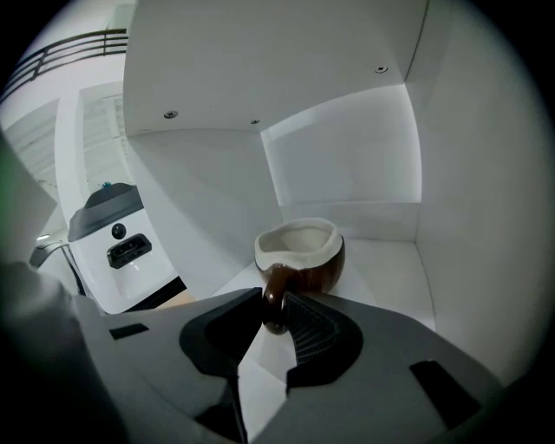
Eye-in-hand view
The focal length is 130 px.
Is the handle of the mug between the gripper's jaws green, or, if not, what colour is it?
Brown
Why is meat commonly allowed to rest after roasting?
Resting allows the meat to retain more of its juices when it is carved.
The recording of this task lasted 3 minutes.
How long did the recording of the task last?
The recording lasted 3 minutes.
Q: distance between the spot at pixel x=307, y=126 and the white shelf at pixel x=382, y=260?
253 mm
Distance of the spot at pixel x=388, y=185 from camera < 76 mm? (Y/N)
N
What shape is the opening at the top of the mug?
The opening of the mug is round.
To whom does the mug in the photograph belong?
The photograph cannot show that.
